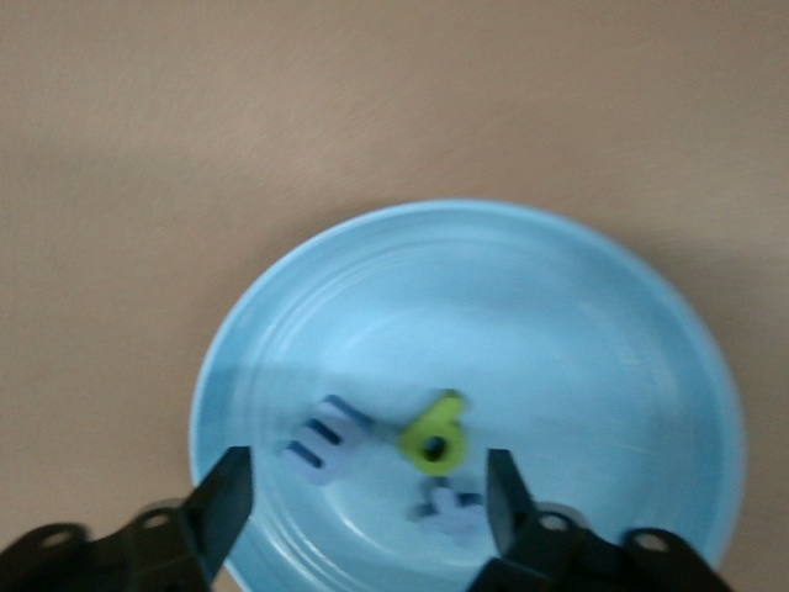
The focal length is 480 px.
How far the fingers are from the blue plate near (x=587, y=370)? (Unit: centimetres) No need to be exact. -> 9 cm
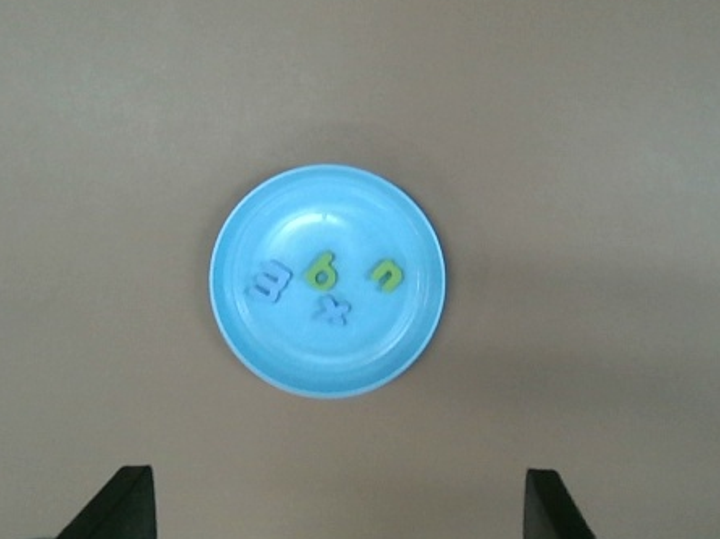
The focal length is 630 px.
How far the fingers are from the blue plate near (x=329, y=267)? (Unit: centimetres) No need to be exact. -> 39 cm
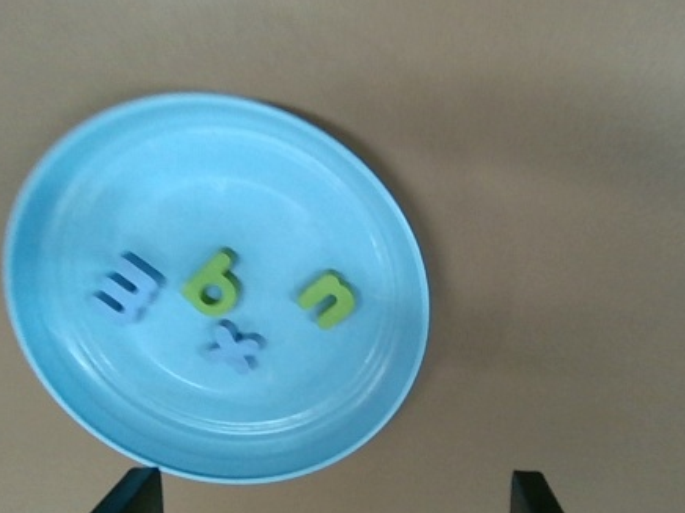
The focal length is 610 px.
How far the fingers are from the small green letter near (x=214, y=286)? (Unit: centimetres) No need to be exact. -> 16 cm
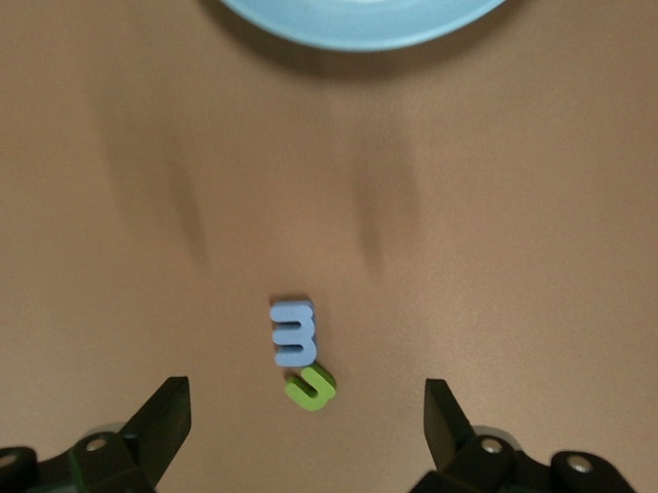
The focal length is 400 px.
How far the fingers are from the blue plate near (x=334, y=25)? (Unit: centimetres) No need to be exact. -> 16 cm
